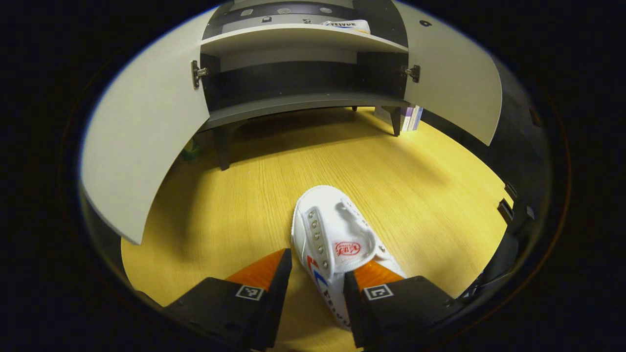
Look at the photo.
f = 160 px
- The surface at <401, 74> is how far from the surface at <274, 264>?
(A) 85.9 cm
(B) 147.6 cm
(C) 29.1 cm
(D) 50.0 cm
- (D)
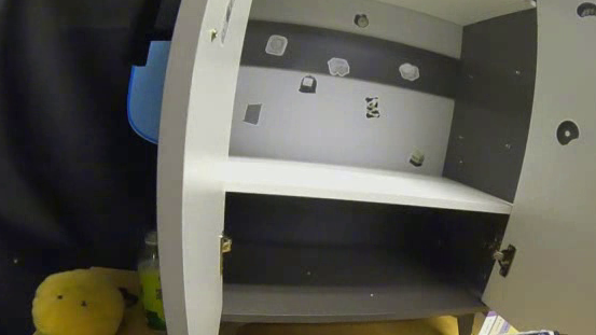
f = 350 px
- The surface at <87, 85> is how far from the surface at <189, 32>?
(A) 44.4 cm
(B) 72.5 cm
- (B)
